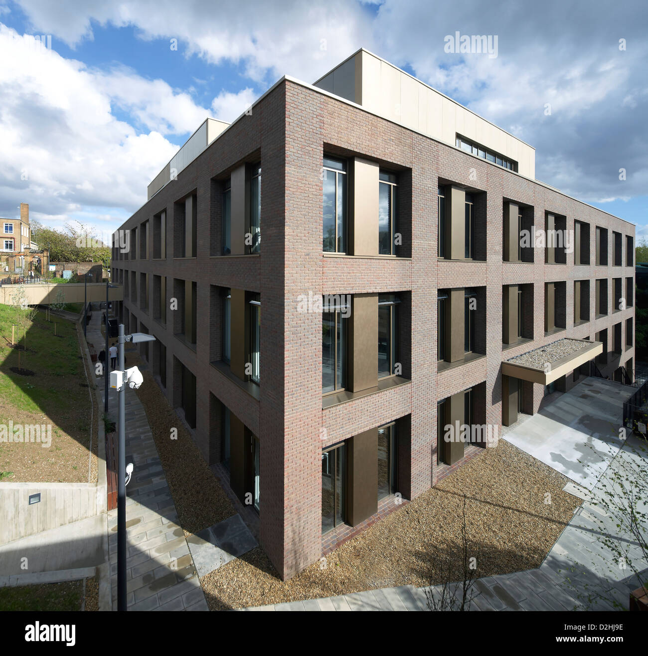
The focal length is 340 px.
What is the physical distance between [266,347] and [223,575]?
18.4ft

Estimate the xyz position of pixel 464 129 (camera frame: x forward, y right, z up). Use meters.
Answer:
(15.01, 6.12, 8.64)

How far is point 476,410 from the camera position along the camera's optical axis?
14797 mm

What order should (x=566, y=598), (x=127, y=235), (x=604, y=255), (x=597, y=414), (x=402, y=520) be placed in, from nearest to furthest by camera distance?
1. (x=566, y=598)
2. (x=402, y=520)
3. (x=597, y=414)
4. (x=604, y=255)
5. (x=127, y=235)

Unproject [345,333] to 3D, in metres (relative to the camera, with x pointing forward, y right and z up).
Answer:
(10.01, 0.62, -0.17)

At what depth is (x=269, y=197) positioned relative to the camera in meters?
8.58

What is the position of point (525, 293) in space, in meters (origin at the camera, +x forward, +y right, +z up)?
(17.45, 10.23, 1.77)

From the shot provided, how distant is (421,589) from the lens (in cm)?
805

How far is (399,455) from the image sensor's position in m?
11.5

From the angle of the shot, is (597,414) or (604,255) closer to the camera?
(597,414)

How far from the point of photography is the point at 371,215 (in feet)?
32.6

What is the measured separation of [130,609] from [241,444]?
177 inches

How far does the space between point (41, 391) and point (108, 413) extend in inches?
116

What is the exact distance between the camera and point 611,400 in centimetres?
1972

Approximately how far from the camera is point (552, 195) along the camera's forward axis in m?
18.7

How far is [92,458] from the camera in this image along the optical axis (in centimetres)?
1240

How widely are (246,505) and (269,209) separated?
346 inches

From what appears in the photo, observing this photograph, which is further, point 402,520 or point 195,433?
point 195,433

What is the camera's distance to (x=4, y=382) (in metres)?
15.1

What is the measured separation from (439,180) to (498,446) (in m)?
11.1

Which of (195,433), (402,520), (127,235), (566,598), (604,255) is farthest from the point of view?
(127,235)

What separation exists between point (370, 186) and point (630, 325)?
118 ft

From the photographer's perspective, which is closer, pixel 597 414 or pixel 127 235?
pixel 597 414
